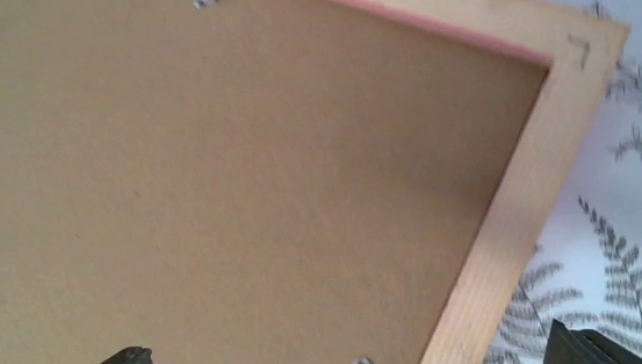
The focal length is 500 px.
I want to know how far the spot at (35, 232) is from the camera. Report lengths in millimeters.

Maybe 221mm.

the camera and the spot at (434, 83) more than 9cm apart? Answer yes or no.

yes

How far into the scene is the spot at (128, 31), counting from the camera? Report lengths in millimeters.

The spot at (128, 31) sits about 213mm away.

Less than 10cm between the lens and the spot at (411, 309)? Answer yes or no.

no

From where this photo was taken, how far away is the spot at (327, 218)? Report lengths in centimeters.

The depth is 17.8cm.

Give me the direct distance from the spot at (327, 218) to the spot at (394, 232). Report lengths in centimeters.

About 2.5cm.

